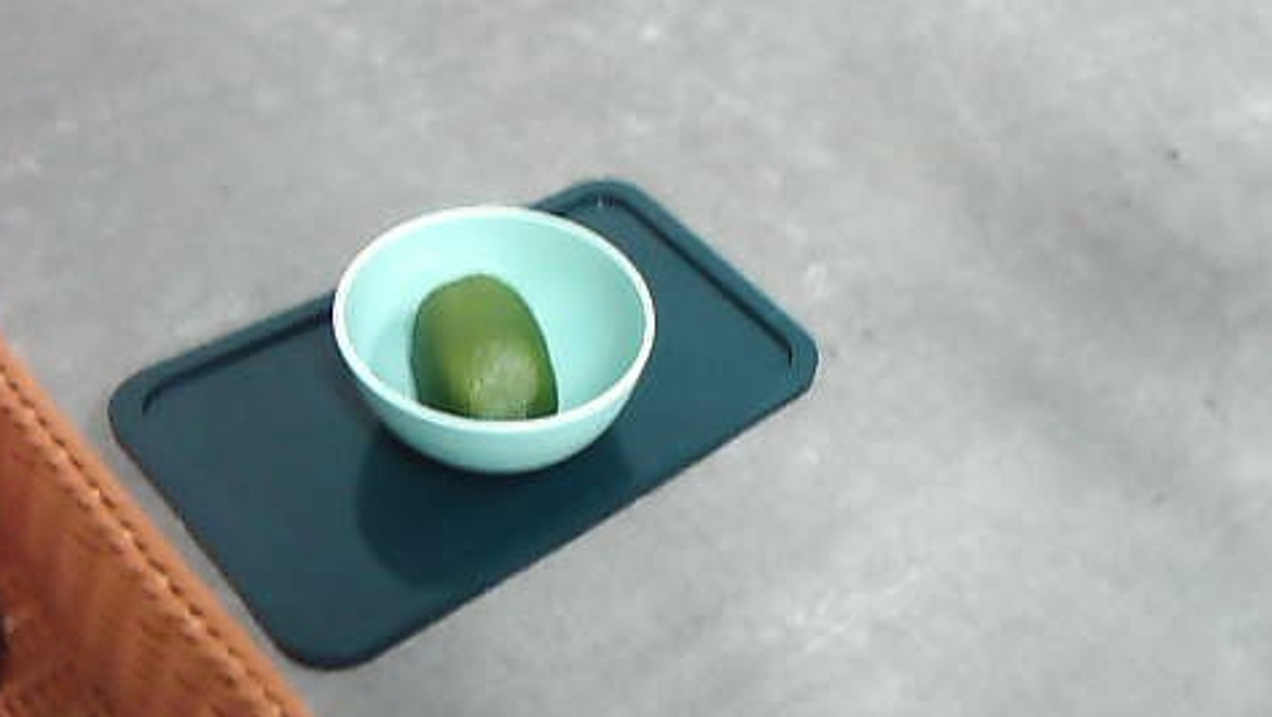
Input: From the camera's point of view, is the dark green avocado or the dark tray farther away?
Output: The dark tray.
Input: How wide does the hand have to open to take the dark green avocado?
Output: 5.3 cm.
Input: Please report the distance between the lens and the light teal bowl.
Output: 49.1 cm.
